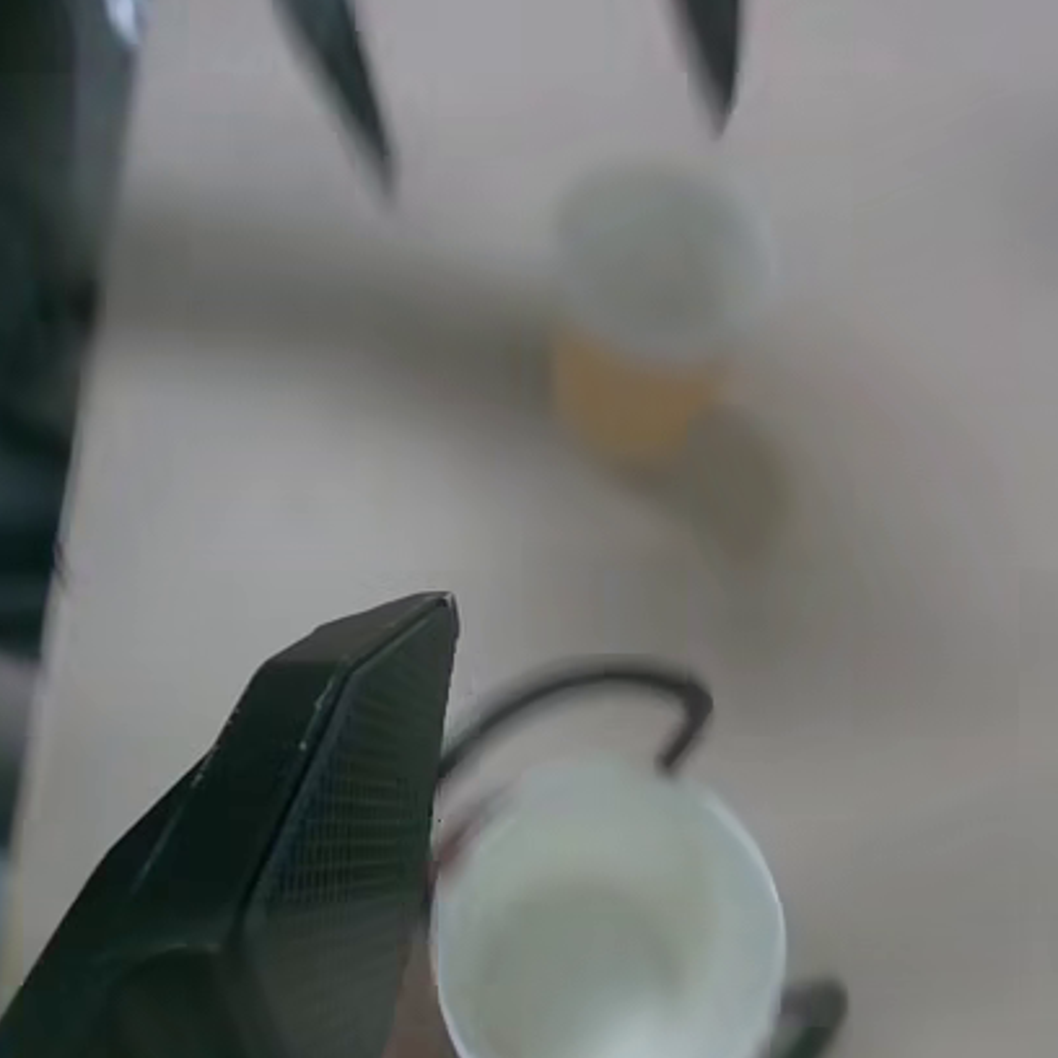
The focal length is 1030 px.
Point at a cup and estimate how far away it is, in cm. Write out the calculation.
Position in the image: (667, 258)
Endpoints: (567, 312), (759, 316)
Size in pixels = sqrt((759 - 567)^2 + (316 - 312)^2) = 192 px
Physical size ≈ 6.1 cm
Distance = focal length * physical size / size in pixels = 1030 * 6.1 / 192 = 32.7 cm
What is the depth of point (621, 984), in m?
0.260
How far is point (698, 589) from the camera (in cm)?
35.7
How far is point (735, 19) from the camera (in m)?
0.213
